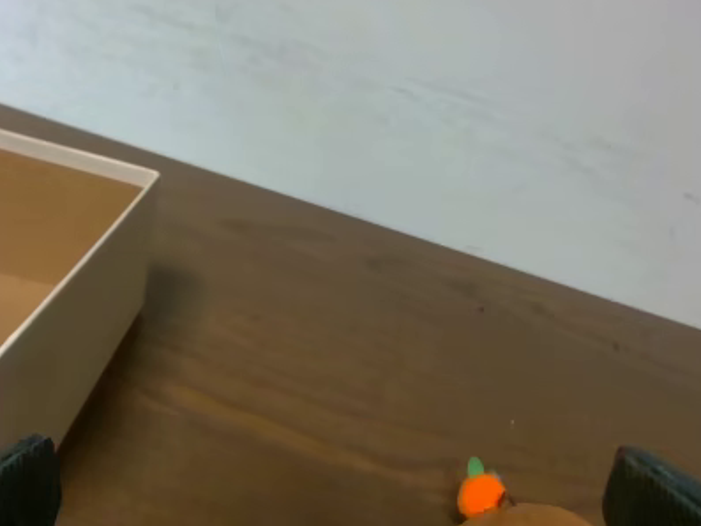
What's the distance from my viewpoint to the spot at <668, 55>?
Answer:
It's about 52.1cm away.
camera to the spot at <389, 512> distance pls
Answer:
Depth: 30.6cm.
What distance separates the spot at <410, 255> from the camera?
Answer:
Somewhere near 58.4cm.
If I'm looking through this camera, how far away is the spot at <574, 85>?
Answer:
Depth: 54.0cm.
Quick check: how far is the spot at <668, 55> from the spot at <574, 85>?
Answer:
Looks like 7.9cm.
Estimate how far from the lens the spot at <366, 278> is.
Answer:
Estimated at 51.8cm.
